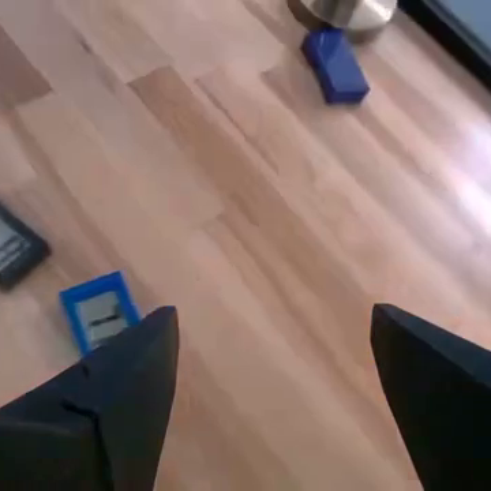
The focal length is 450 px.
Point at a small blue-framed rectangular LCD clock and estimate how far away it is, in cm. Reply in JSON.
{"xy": [98, 304], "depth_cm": 24.0}
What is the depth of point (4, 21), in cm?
31.3
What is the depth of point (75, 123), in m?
0.29
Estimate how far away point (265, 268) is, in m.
0.29
